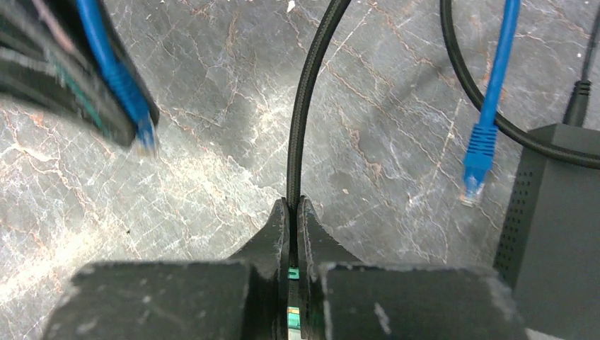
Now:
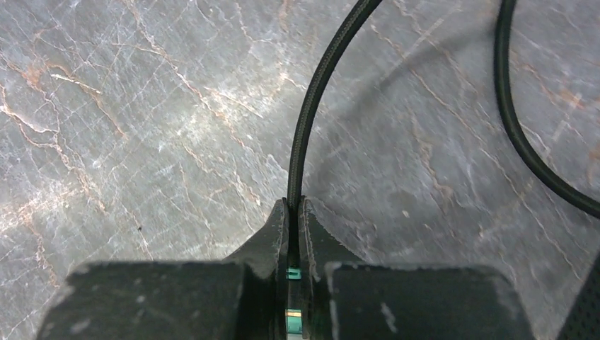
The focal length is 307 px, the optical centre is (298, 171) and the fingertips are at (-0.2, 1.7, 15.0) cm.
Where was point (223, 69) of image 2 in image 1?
[187, 92]
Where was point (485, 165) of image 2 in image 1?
[404, 142]
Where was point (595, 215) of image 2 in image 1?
[500, 170]
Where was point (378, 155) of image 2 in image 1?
[316, 145]
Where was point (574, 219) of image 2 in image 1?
[484, 178]
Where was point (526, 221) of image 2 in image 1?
[445, 184]
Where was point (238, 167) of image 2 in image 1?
[205, 169]
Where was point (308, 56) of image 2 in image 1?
[252, 73]
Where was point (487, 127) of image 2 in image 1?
[401, 111]
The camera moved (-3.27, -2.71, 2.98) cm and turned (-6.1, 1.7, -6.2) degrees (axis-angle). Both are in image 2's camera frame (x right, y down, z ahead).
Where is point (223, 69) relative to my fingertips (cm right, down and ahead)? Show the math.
Same point in image 1: (187, 92)
Lens distortion: small
Without the rotation = (187, 92) rotated by (6.1, -1.7, 6.2) degrees = (184, 42)
Disparity in x = 184 - 223 = -39 px
Pixels from centre = 184 - 298 = -114 px
Depth = (focal length × move right - pixels from centre × move ahead) / disparity = (307 × (-3.27) - (-114) × 2.98) / (-39) = (-1003.89 - (-339.72)) / (-39) = -664.17 / (-39) = 17.0 cm
Right of the camera = (x - centre x) × depth / focal length = (223 - 298) × 17.0 / 307 = -4.2 cm
Down from the camera = (y - centre y) × depth / focal length = (69 - 171) × 17.0 / 307 = -5.6 cm
Offset = (right, down, depth) - fingertips = (-4.2, -5.6, 17.0) - (-0.2, 1.7, 15.0) = (-4.0, -7.3, 2.0) cm
Would closing now pinch that exact spot? no
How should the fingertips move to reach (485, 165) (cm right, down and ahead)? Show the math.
Same point in image 1: (404, 142)
Lens distortion: small
Without the rotation = (404, 142) rotated by (6.1, -1.7, 6.2) degrees = (400, 120)
Disparity in x = 400 - 485 = -85 px
Pixels from centre = 400 - 298 = 102 px
Depth = (focal length × move right - pixels from centre × move ahead) / disparity = (307 × (-3.27) - 102 × 2.98) / (-85) = (-1003.89 - 303.96) / (-85) = -1307.85 / (-85) = 15.4 cm
Right of the camera = (x - centre x) × depth / focal length = (485 - 298) × 15.4 / 307 = 9.4 cm
Down from the camera = (y - centre y) × depth / focal length = (165 - 171) × 15.4 / 307 = -0.3 cm
Offset = (right, down, depth) - fingertips = (9.4, -0.3, 15.4) - (-0.2, 1.7, 15.0) = (9.6, -2.0, 0.4) cm
Would closing now pinch that exact spot? no
